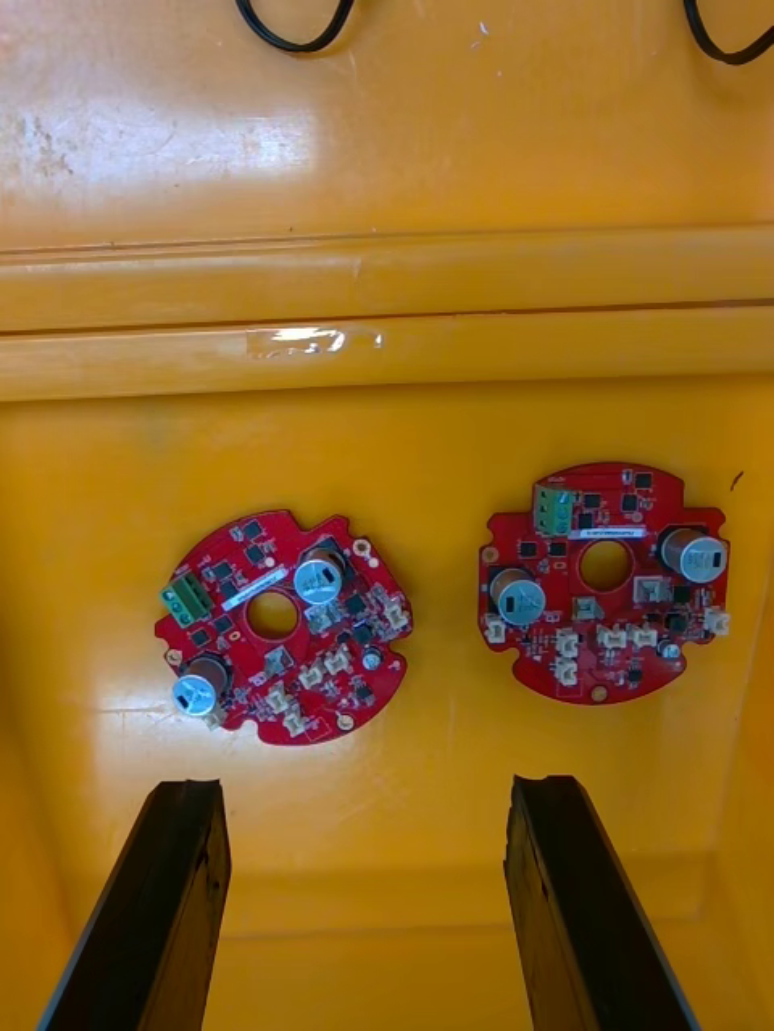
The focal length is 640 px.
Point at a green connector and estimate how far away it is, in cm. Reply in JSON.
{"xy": [186, 600], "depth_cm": 22.2}
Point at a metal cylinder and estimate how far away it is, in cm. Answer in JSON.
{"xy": [694, 556], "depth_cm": 21.1}
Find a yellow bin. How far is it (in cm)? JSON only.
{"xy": [482, 255], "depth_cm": 13.9}
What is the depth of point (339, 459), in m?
0.221
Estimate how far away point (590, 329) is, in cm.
14.4
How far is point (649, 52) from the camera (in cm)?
18.1
